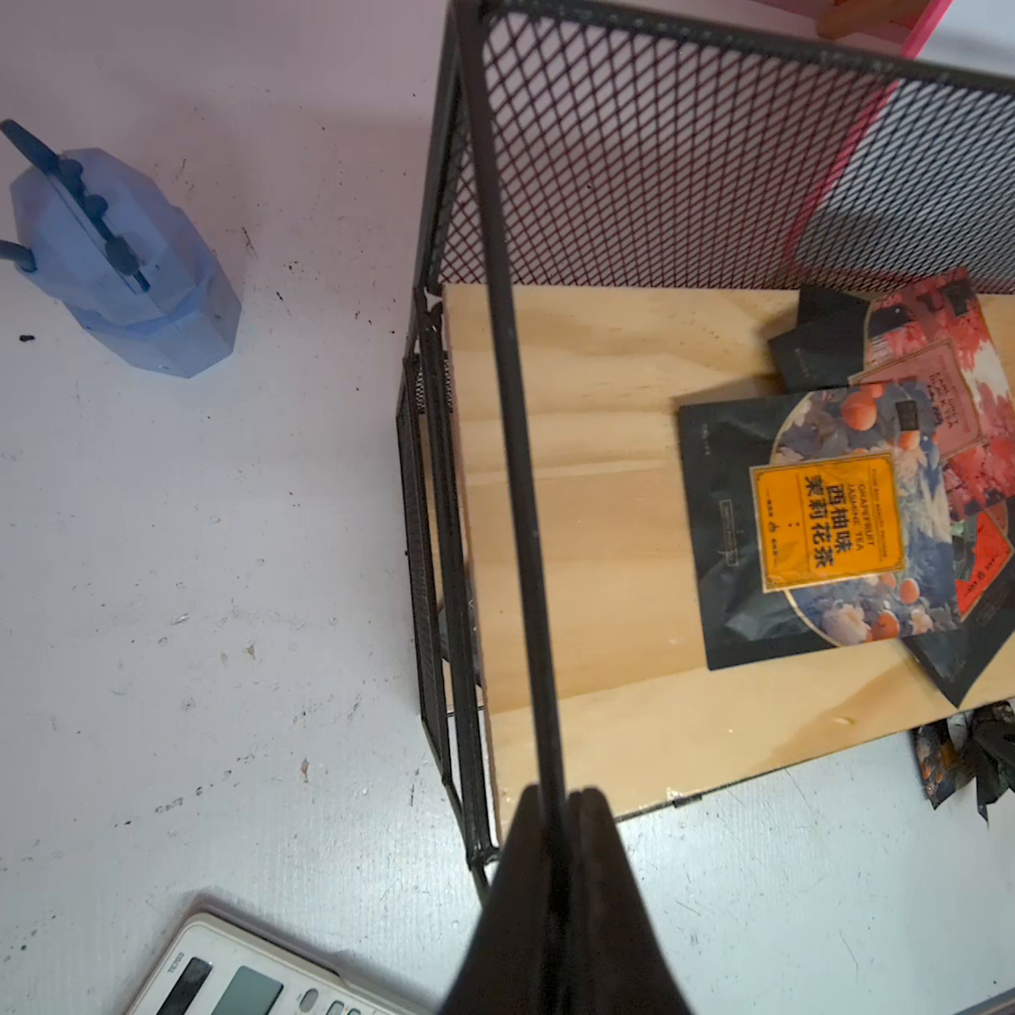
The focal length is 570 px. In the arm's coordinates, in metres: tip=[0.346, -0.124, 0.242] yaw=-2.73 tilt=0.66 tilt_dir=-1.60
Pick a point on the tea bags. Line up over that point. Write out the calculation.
Tea bags: at (822, 527)
Spot straight below the gripper: (468, 710)
Gap right in the picture ≈ 0.115 m
Gap up in the picture ≈ 0.053 m
Picture right, in the arm's axes = (cos(yaw), sin(yaw)) = (cos(-2.73), sin(-2.73)) = (-0.916, -0.400)
Picture up, in the arm's axes = (-sin(yaw), cos(yaw)) = (0.400, -0.916)
Move = gap right × picture right + gap up × picture up = 0.115 × (-0.916, -0.400) + 0.053 × (0.400, -0.916) = (-0.084, -0.095) m
Goal = tip + move = (0.346, -0.124) + (-0.084, -0.095) = (0.262, -0.219) m
Length of the move = √((-0.084)² + (-0.095)²) = 0.127 m
Lined up before the move (within 0.02 m)? 0.127 ≥ 0.02, so no
